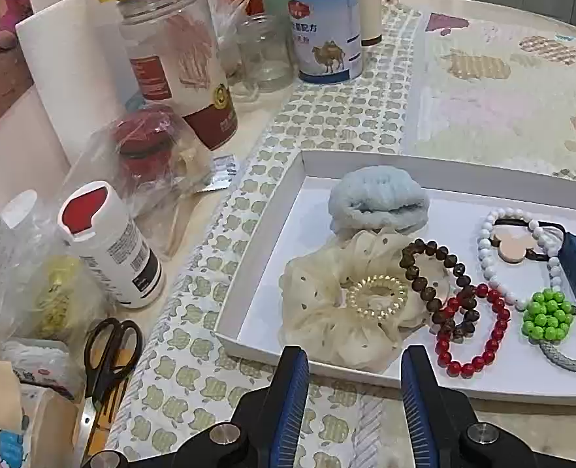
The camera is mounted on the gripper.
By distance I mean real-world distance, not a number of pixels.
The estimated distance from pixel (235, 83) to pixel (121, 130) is 0.247 meters.
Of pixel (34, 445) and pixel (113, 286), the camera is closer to pixel (34, 445).
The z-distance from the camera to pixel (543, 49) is 0.573 meters.
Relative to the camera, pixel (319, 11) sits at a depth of 0.471 meters.
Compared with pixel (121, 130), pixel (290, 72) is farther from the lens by 0.195 meters.
